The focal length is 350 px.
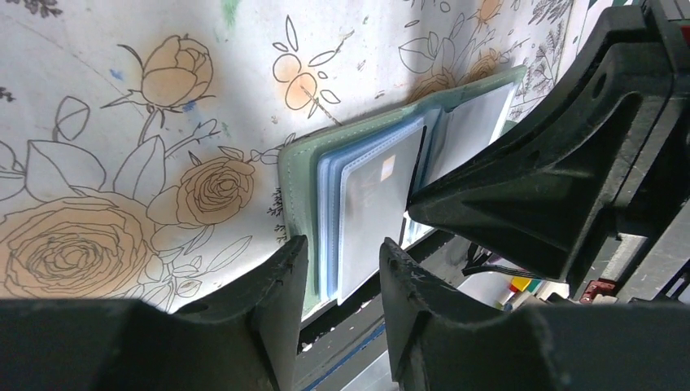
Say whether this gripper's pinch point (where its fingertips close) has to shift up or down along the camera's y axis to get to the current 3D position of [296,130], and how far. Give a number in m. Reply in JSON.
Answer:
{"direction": "up", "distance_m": 0.043}

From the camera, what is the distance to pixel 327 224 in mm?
150

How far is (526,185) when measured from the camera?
14.2 centimetres

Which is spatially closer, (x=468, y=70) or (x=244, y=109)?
(x=244, y=109)

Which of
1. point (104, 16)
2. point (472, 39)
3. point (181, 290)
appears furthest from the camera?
point (472, 39)

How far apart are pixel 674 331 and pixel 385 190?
5.26 inches

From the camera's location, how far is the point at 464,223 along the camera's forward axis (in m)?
0.179

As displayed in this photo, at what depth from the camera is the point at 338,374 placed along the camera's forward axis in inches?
11.51

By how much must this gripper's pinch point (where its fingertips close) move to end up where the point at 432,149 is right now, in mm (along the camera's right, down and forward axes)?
(45, -44, 27)

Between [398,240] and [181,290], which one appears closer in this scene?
[181,290]

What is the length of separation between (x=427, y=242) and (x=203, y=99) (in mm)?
223

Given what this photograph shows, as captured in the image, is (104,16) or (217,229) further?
(217,229)

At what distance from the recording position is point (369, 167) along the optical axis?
0.144m

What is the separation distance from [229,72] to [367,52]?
5.2 cm

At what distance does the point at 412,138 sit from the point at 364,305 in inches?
5.57

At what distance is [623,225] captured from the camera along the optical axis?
0.115 meters

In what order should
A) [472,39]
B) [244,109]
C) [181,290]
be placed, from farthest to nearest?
[472,39], [181,290], [244,109]

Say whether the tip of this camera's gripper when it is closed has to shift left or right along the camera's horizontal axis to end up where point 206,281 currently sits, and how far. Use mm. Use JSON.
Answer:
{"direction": "left", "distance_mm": 52}

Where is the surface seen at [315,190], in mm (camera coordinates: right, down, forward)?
(-12, -4, 139)

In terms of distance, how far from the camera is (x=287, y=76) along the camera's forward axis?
4.24 inches

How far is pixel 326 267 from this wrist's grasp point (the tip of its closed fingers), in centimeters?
2.5

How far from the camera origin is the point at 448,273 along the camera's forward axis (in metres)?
0.344

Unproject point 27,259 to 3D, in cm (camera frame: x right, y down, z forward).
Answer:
(-8.0, 1.5, 8.7)

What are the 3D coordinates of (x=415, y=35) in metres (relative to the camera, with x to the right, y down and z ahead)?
(0.027, -0.064, 0.135)

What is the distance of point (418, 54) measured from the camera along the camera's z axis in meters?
0.142

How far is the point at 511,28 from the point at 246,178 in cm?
15.5

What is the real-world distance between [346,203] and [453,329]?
0.334ft
